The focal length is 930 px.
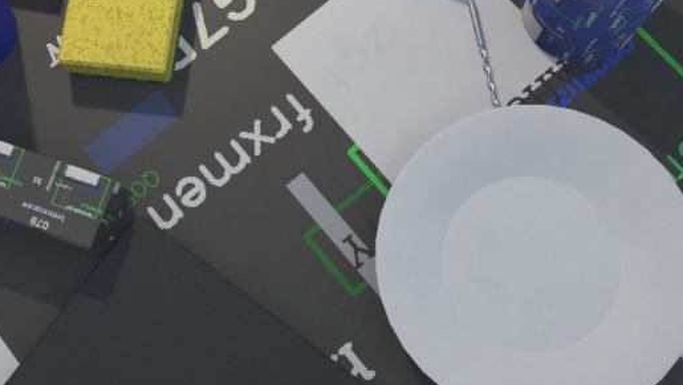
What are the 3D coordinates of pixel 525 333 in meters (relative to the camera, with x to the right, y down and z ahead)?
(0.099, 0.076, 0.518)

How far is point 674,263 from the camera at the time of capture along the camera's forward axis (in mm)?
513

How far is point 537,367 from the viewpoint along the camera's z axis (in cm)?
51.1

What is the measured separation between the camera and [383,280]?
506 mm

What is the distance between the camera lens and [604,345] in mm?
513

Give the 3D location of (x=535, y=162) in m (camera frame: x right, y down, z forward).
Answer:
(0.108, -0.017, 0.533)

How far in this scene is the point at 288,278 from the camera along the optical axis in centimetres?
52.8

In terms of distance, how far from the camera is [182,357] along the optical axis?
508 mm

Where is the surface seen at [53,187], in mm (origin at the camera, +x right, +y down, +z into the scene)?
(-159, -2, 501)

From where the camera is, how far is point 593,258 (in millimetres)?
526

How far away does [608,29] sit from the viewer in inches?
19.47

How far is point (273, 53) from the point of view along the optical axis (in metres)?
0.55
